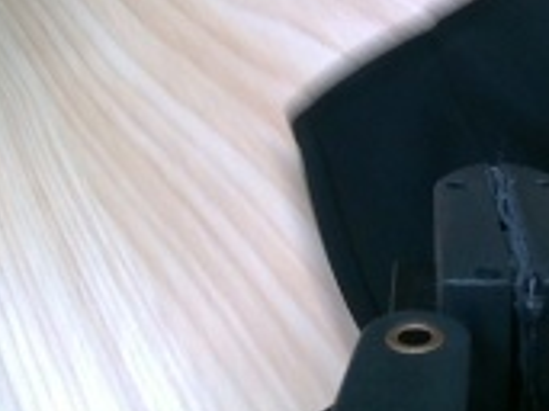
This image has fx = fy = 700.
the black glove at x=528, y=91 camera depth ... 16.8 centimetres
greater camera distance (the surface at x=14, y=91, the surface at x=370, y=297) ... The surface at x=14, y=91
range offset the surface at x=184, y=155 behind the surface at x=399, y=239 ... 3.3 centimetres
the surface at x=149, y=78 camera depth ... 20.5 centimetres
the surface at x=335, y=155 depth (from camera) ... 17.4 centimetres
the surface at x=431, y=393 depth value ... 6.0 centimetres
